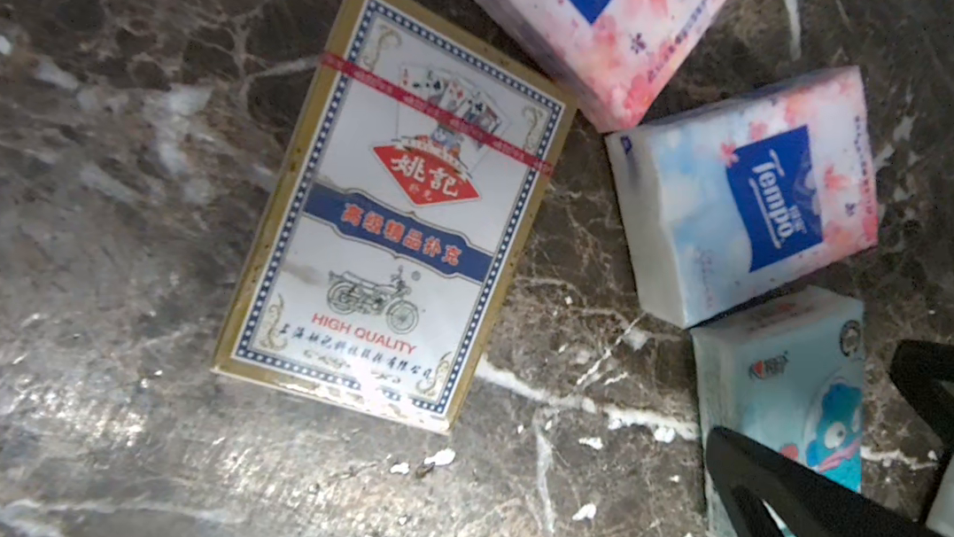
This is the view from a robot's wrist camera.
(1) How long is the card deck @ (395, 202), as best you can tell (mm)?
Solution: Tip to tip, the card deck @ (395, 202) measures about 87 mm.
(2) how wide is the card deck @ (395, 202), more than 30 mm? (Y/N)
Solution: Y.
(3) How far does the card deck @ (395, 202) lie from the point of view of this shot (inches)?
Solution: In this image, the depth of the card deck @ (395, 202) is roughly 5.5 in.
